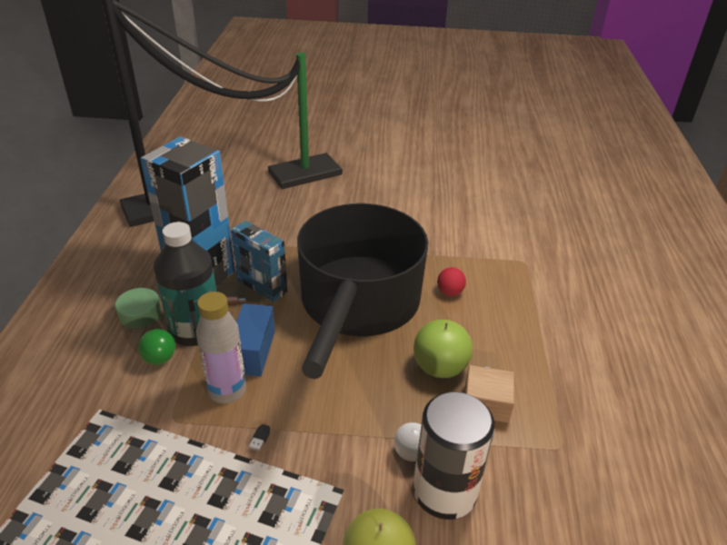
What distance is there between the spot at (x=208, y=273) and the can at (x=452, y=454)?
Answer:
14.4 in.
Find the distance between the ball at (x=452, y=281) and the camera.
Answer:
34.5 in.
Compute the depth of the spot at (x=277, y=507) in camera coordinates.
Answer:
25.6 in.
